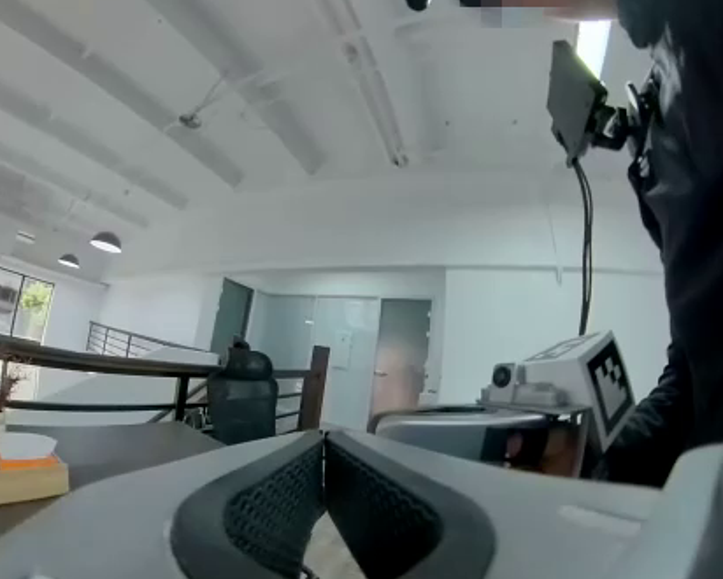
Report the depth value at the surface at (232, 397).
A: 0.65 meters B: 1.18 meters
B
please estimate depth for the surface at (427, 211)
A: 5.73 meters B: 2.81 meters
B
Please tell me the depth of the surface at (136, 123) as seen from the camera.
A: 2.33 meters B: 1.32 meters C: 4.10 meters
A
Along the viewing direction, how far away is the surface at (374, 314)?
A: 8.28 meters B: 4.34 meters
B
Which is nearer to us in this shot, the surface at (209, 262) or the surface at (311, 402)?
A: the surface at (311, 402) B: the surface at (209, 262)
A
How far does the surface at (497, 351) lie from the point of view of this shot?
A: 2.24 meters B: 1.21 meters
A
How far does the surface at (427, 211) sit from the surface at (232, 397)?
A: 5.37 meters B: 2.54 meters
B
